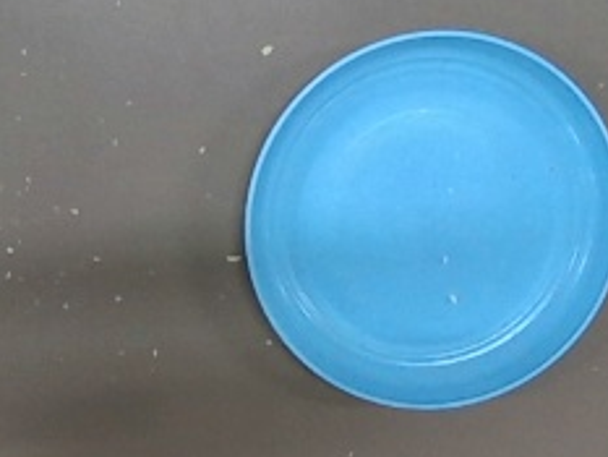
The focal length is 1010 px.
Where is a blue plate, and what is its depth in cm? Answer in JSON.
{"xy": [437, 218], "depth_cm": 54.4}
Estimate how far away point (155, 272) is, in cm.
55.1
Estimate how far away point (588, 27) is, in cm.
53.0
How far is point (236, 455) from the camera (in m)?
0.577
